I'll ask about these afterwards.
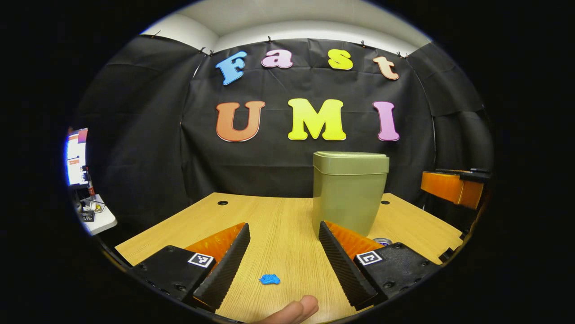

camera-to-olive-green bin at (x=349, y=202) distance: 31 centimetres
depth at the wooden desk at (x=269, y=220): 49 centimetres
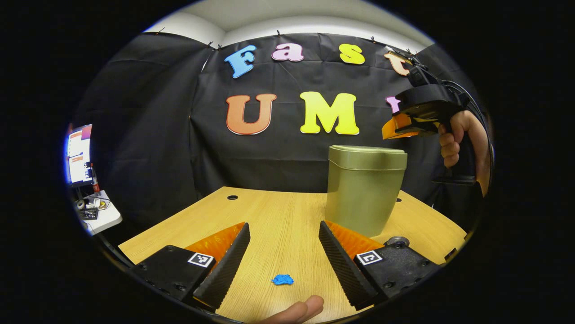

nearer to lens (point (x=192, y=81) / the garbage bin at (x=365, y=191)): the garbage bin at (x=365, y=191)
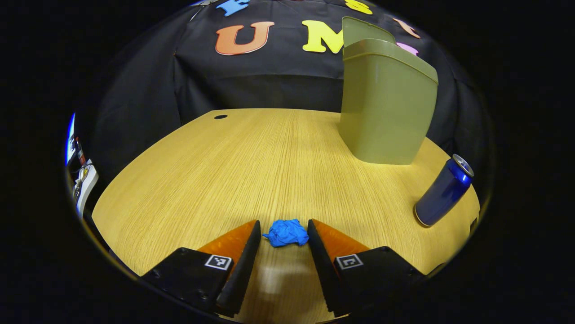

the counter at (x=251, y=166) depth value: 24 centimetres
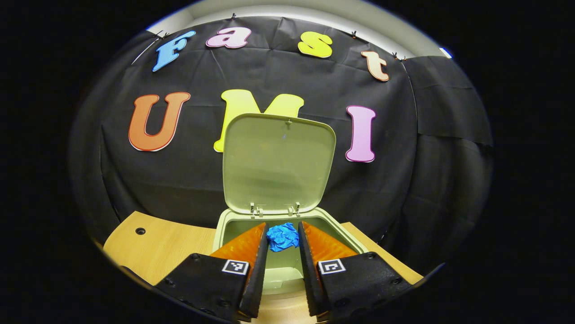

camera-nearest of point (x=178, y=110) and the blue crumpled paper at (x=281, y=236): the blue crumpled paper at (x=281, y=236)
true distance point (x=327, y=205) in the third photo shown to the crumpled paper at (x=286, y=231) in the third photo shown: 7 centimetres
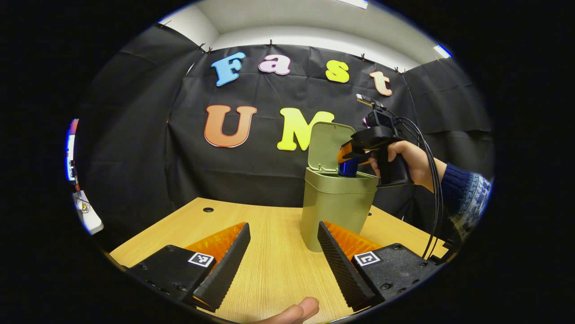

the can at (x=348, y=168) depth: 37 centimetres
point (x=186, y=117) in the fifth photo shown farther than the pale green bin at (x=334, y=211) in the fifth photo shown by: 35 centimetres
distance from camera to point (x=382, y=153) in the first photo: 76 centimetres
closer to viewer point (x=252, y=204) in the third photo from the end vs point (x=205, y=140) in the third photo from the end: point (x=252, y=204) in the third photo from the end
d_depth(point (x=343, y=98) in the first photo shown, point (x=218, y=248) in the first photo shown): 69 centimetres
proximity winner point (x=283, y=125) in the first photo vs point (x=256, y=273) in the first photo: point (x=256, y=273) in the first photo
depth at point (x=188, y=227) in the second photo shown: 35 centimetres
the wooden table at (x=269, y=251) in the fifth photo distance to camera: 36 centimetres
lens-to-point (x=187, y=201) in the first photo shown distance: 80 centimetres
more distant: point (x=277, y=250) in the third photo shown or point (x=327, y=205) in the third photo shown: point (x=327, y=205) in the third photo shown
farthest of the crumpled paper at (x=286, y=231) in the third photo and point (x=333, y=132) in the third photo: point (x=333, y=132) in the third photo
